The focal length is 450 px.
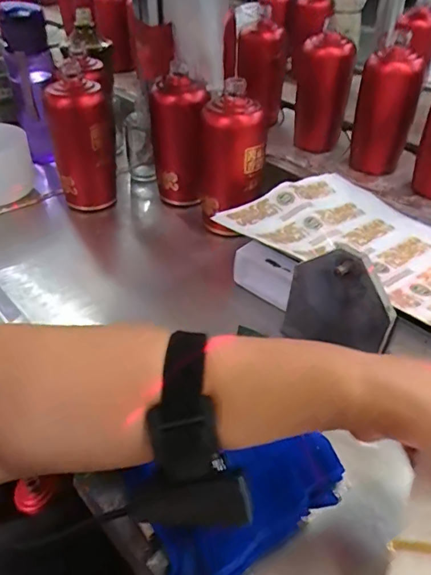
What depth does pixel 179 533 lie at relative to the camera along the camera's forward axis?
10.61 inches

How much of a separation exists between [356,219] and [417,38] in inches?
17.37

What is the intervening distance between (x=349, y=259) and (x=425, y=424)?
16.0 centimetres

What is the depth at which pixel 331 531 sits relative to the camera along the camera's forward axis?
332mm

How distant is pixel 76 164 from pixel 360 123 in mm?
417

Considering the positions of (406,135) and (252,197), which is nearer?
(252,197)

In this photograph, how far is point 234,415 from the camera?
240 millimetres

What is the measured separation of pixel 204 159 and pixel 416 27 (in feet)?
1.56

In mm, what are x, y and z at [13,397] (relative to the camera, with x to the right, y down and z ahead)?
(-98, 53, 218)

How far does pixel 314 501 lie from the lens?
337mm

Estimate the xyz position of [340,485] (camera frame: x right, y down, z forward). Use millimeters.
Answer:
(97, 153, 350)

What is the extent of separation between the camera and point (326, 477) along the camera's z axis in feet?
1.12

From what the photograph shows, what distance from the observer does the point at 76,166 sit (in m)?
0.60

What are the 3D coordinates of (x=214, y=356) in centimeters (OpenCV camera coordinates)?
(0.0, 3.7, 24.2)

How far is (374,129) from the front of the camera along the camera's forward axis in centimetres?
66.7

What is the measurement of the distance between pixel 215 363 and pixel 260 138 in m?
0.37

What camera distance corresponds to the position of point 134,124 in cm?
68.0

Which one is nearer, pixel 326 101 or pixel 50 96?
pixel 50 96

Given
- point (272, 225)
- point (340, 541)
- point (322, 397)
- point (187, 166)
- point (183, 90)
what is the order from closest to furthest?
point (322, 397), point (340, 541), point (272, 225), point (183, 90), point (187, 166)

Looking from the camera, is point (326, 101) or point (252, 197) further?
point (326, 101)

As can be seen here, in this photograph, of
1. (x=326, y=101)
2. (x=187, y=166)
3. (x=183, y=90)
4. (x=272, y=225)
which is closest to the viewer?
(x=272, y=225)

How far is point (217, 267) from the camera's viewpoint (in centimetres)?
58.5

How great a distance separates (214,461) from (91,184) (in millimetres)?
458
